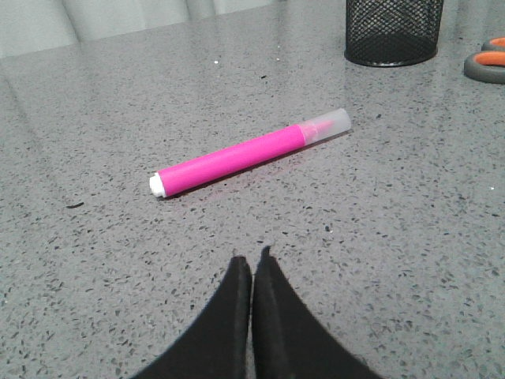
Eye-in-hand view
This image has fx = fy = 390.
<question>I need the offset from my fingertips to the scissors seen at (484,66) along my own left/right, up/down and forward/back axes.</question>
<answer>17.7 cm right / 4.4 cm up / 20.4 cm forward</answer>
